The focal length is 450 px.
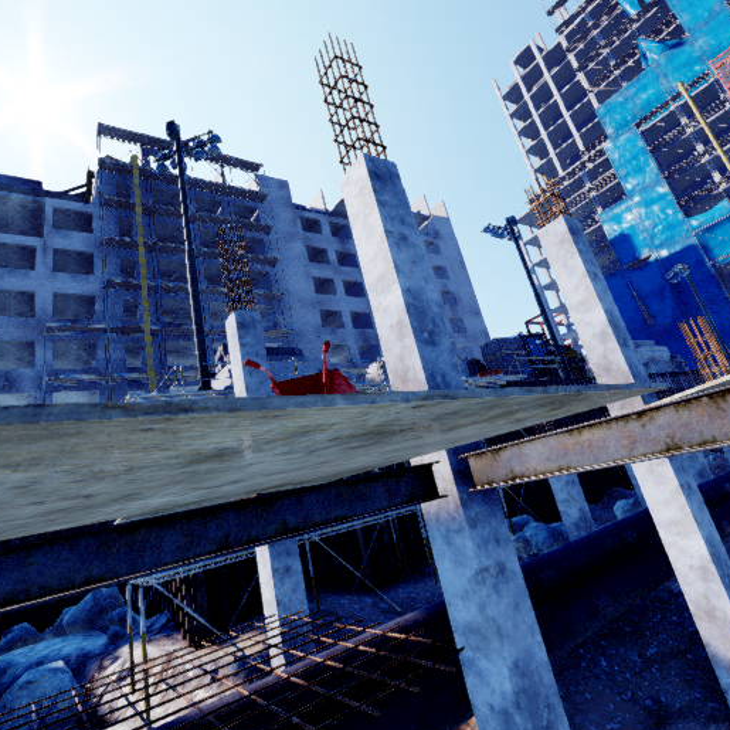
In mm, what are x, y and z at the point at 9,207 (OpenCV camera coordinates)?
(-29315, -12975, 35141)

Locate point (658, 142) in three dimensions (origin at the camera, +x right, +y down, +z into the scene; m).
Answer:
(35.05, -26.86, 54.78)

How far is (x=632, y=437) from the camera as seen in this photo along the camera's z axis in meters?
3.82

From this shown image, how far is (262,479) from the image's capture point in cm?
220

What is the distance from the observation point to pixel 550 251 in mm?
9330

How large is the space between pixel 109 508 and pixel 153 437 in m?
1.39

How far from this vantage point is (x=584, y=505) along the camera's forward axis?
576 inches

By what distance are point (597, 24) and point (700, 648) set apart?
82.0 metres

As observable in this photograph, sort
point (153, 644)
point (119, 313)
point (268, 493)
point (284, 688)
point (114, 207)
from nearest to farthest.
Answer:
point (268, 493) → point (284, 688) → point (153, 644) → point (119, 313) → point (114, 207)

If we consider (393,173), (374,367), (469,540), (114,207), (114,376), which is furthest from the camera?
(114,207)

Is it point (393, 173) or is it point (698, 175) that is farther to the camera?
point (698, 175)

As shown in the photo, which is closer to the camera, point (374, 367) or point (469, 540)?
point (469, 540)

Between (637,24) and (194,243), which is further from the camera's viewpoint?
(637,24)

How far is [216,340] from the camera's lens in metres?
40.0

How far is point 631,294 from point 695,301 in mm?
6698

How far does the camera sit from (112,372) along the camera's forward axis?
3414cm

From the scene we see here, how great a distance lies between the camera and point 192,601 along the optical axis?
38.1 ft

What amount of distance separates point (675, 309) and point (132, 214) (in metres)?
59.0

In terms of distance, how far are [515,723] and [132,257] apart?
41932mm

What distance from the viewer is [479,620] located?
15.5 feet

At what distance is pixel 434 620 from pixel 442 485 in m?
3.21

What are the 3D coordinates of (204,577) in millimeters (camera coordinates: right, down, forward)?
(-4141, 5414, 11777)

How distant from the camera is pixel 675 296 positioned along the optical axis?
54.0 meters
